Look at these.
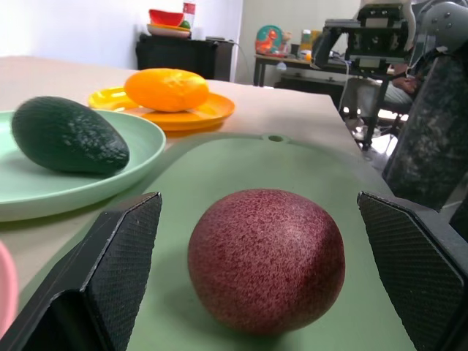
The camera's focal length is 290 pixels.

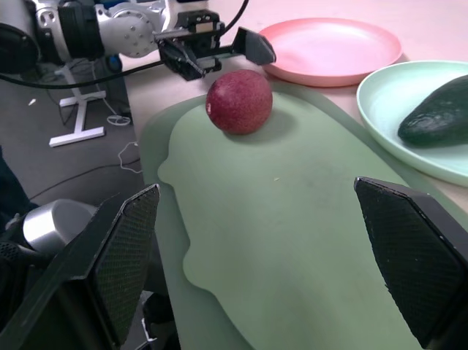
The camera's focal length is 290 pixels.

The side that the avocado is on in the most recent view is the right.
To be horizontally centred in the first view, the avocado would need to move right.
